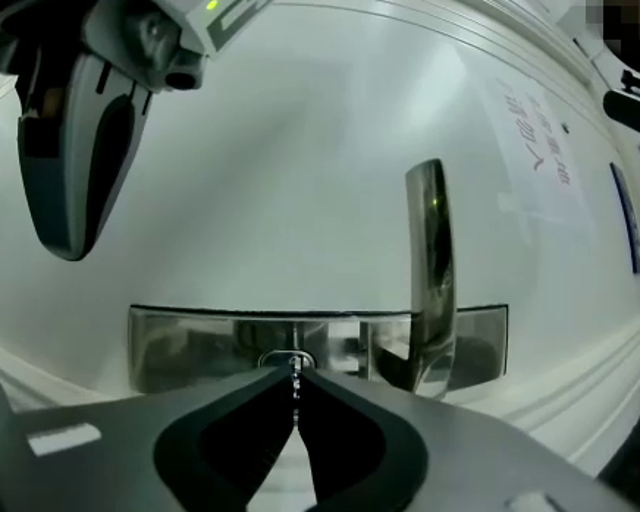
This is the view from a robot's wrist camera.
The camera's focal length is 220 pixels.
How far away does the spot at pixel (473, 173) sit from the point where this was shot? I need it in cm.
19.3
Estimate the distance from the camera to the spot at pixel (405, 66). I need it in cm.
20.6
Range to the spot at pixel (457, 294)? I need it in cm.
16.9
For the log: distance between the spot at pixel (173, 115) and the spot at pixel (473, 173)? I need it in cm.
29.3
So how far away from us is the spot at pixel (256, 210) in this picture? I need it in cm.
16.1
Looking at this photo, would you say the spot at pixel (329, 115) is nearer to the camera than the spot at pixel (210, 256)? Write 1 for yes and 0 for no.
0
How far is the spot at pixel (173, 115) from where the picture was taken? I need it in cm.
16.1
